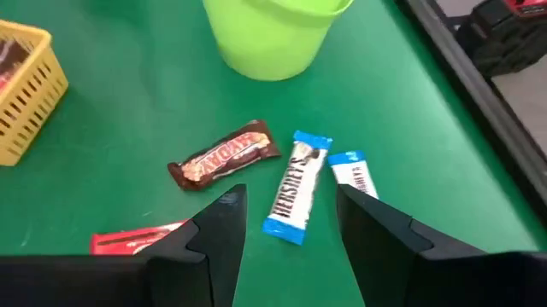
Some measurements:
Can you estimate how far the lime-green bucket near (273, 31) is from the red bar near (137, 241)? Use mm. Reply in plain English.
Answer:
Straight line: 188 mm.
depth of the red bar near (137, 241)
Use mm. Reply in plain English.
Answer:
About 198 mm.
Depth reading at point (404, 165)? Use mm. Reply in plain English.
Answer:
It's about 260 mm away.
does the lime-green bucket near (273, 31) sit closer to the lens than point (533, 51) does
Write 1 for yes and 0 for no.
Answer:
1
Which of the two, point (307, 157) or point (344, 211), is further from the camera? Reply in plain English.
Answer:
It's point (307, 157).
